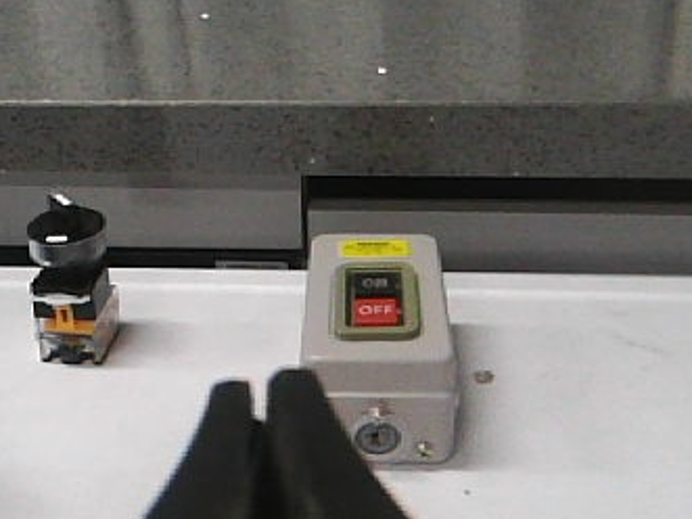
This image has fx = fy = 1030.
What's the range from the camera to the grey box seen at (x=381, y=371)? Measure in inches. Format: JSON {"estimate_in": 15.2}
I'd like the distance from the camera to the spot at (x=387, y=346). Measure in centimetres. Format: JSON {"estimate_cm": 39.2}
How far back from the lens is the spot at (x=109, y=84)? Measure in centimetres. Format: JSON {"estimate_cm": 51.7}
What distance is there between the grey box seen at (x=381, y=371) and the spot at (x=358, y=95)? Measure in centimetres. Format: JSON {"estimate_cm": 16.7}
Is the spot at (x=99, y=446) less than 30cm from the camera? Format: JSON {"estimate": false}
